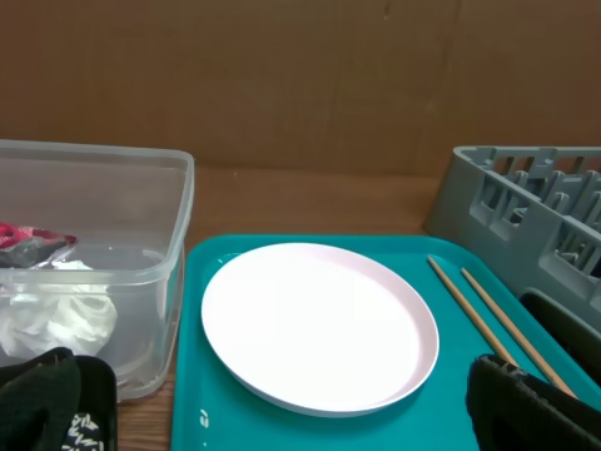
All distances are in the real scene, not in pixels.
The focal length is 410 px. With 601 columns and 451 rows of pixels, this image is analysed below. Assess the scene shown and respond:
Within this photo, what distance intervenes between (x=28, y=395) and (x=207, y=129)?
0.539 metres

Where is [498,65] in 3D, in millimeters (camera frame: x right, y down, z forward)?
(281, -227, 593)

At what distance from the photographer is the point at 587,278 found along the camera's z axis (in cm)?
34.5

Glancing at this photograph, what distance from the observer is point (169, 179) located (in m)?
0.356

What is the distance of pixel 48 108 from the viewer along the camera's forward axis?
20.96 inches

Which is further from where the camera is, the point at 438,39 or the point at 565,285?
the point at 438,39

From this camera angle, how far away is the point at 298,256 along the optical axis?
0.396 meters

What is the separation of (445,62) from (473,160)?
0.569 ft

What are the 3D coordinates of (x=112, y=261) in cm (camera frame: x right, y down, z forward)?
(-17.7, 3.3, 37.0)

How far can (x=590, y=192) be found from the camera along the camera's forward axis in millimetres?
562

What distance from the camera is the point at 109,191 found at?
35.8 cm

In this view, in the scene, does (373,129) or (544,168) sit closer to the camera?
(544,168)

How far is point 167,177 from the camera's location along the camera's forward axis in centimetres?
35.5

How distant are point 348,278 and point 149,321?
20.3 cm

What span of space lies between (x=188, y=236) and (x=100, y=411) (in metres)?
0.239

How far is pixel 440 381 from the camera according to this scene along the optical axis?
0.308 meters

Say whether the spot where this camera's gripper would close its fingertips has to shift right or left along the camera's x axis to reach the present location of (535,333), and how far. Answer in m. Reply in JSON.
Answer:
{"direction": "right", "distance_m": 0.208}

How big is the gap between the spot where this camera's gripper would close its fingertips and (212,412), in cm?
19.2

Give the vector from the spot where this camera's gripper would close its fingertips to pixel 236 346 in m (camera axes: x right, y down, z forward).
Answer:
(-0.041, 0.055, 0.203)

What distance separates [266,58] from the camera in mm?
538

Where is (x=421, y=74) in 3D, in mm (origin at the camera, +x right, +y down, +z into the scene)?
(168, -212, 581)

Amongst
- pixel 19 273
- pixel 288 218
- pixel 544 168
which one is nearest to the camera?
pixel 19 273

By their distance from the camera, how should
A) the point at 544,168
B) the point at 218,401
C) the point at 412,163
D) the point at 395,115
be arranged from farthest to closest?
the point at 412,163, the point at 395,115, the point at 544,168, the point at 218,401

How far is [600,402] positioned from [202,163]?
1.699 ft

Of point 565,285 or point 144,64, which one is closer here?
point 565,285

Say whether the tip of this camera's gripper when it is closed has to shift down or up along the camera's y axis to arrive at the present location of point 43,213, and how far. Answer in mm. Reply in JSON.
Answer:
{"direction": "up", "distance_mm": 45}

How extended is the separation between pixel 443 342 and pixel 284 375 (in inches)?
5.58
